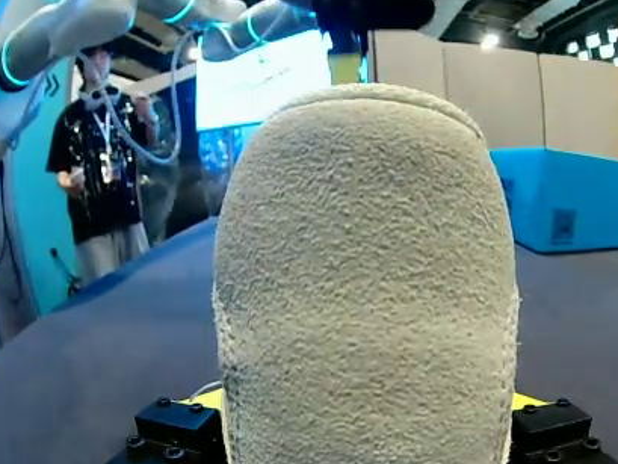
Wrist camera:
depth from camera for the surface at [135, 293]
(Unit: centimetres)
The surface at [135, 293] sits about 34.0 centimetres away.

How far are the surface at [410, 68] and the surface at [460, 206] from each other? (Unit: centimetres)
Somewhere around 219.5 centimetres.

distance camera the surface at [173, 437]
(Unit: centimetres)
It's about 6.8 centimetres away.

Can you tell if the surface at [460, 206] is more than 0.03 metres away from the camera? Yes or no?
yes

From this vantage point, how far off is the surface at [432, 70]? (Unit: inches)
Somewhere near 76.8 inches.

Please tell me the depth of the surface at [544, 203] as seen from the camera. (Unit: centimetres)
Close to 32.6 centimetres.

